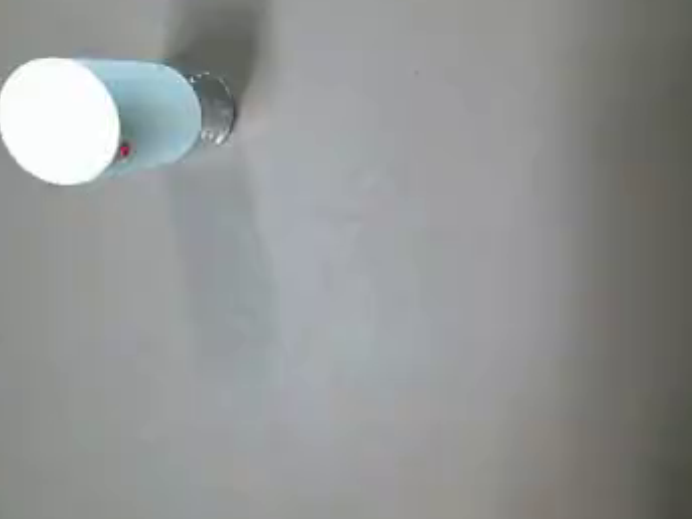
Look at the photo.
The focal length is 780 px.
(1) What's the camera's distance to the oil pot at (97,119)?
Solution: 395 mm.
(2) What's the camera's distance to the surface at (447,344)?
Solution: 574 mm.
(3) What's the camera's distance to the surface at (35,97)?
Solution: 399 mm.
(4) What's the camera's distance to the surface at (194,186)?
Solution: 580 mm.
(5) What's the camera's distance to the surface at (304,280)?
Solution: 582 mm.
